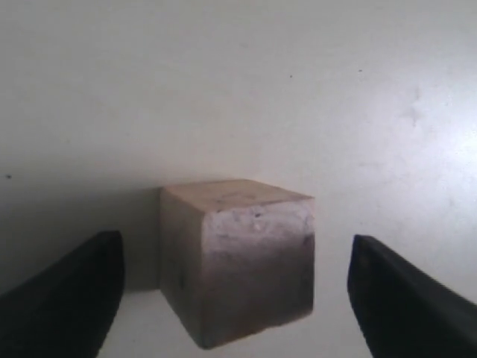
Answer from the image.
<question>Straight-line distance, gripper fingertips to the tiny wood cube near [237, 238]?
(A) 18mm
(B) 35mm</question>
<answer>A</answer>
